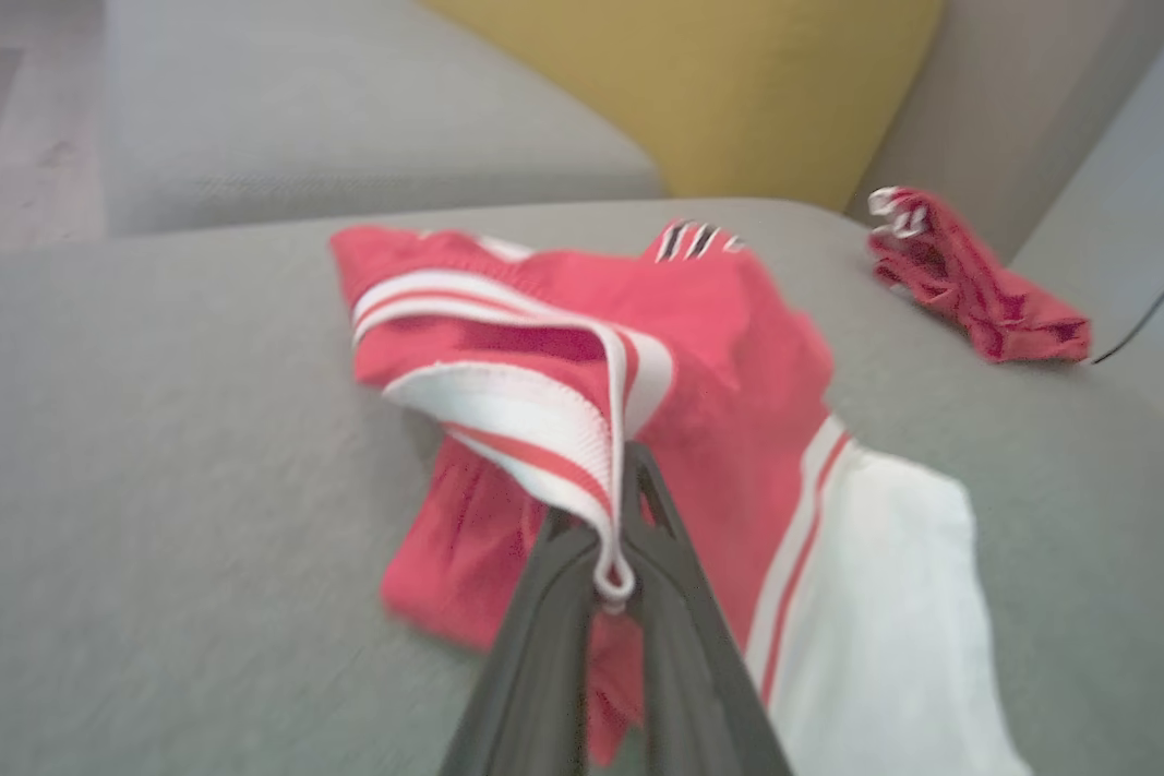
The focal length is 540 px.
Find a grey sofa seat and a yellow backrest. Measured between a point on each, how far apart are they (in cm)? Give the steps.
Grey sofa seat: at (321, 107), depth ≈ 49.0 cm
Yellow backrest: at (747, 85), depth ≈ 60.3 cm
Gap in the image plane ≈ 43.8 cm
Depth gap = 60.3 - 49.0 = 11.3 cm
Total distance = √(gap in the image plane² + depth gap²) = √(43.8² + 11.3²) = 45.2 cm
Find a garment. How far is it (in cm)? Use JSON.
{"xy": [937, 263], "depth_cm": 36.7}
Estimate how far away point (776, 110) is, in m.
0.621
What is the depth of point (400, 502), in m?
0.170
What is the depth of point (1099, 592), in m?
0.237
